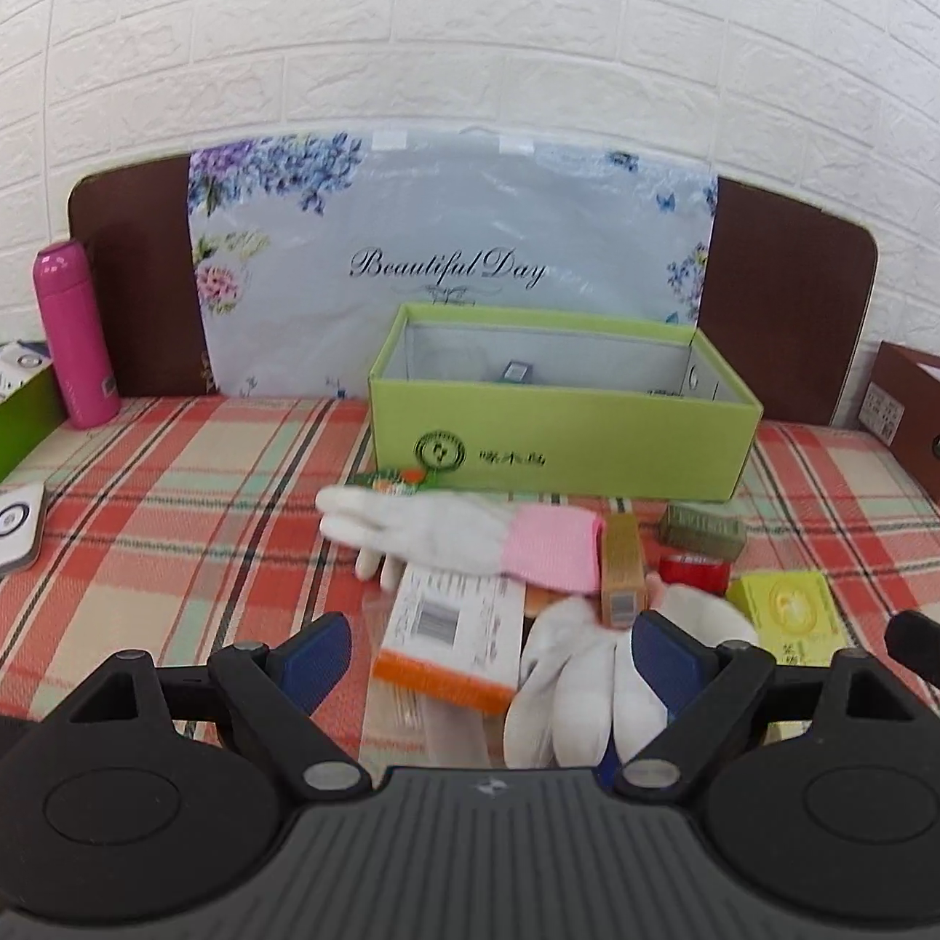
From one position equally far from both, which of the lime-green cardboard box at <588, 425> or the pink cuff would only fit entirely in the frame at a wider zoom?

the lime-green cardboard box

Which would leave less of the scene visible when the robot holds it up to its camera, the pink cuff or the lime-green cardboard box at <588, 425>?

the lime-green cardboard box

